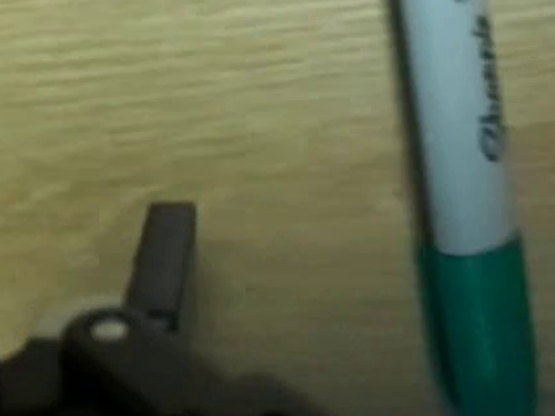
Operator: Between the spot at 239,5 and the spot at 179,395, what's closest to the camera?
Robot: the spot at 179,395
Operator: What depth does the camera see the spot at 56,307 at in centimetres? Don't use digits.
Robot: twenty-three centimetres
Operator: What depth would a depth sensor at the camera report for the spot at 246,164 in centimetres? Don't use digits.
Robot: twenty-one centimetres
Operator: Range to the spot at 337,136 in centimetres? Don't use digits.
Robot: twenty-one centimetres
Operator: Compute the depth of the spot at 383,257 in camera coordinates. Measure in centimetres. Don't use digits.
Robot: twenty-two centimetres
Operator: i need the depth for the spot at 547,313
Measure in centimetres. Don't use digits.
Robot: twenty-two centimetres
